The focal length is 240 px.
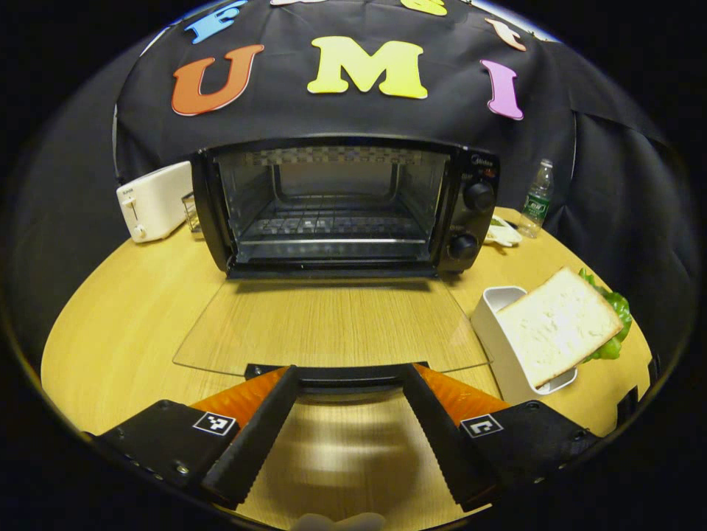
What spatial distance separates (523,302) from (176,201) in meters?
0.640

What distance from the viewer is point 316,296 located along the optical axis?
26.6 centimetres

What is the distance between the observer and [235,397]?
0.294 feet

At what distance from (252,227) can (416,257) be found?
22.7cm

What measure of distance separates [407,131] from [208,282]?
59.2 cm

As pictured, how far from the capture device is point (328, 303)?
0.257 metres

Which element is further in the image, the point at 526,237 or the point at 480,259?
the point at 526,237

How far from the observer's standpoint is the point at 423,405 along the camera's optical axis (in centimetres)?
9.8

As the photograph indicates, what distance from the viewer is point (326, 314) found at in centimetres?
24.3

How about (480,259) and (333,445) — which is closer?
(333,445)

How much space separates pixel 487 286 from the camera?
0.924ft

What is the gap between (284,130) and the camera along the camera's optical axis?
19.19 inches

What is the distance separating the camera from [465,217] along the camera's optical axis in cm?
22.6

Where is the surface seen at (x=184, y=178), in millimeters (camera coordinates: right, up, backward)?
(-409, 241, -423)

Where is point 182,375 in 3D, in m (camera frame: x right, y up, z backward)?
(-0.170, -0.121, -0.160)

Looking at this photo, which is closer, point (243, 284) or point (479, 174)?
point (479, 174)

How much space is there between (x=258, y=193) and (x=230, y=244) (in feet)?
0.365
